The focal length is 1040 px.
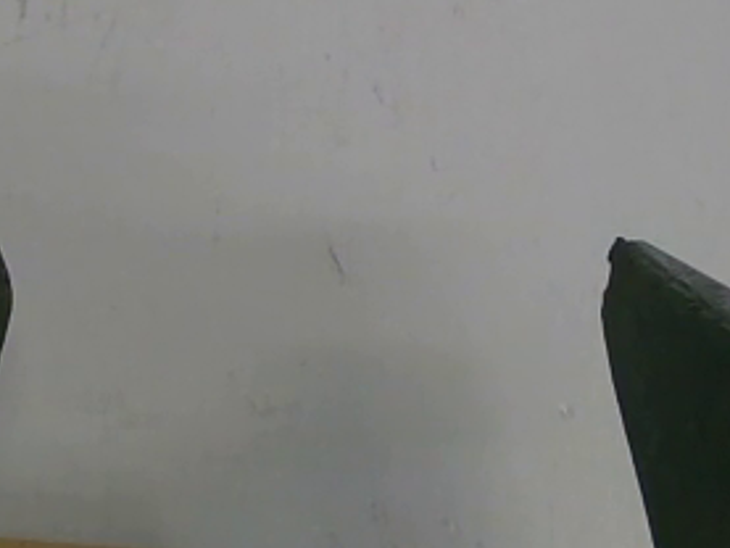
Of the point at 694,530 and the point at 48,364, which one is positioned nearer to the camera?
the point at 694,530

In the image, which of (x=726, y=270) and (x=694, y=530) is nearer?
(x=694, y=530)

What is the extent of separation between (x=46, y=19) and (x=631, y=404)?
16.0 centimetres

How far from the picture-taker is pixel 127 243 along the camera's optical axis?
0.702ft

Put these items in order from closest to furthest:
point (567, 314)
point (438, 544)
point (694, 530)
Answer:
point (694, 530)
point (438, 544)
point (567, 314)

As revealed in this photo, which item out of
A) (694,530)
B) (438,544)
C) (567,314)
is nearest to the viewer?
(694,530)

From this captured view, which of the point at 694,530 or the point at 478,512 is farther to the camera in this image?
the point at 478,512

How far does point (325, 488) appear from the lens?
0.664 ft

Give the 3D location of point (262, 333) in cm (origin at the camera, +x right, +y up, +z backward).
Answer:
(-2.1, -1.2, -21.2)

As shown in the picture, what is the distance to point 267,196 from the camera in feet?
0.733

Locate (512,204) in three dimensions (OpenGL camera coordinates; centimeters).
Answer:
(3.2, 1.6, -23.2)

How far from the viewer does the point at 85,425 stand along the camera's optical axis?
199mm

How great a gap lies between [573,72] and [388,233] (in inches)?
2.54

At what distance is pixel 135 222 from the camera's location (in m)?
0.216

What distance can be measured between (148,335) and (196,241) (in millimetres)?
23

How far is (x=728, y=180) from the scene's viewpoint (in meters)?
0.244

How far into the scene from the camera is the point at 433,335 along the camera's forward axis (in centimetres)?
21.7

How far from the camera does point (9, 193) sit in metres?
0.214

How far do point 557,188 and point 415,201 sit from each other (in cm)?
3.3

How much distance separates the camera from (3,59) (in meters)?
0.226

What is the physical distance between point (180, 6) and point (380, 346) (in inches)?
3.70

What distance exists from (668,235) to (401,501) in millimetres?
86

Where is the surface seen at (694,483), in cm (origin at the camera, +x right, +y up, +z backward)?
(3.6, -2.3, -12.1)
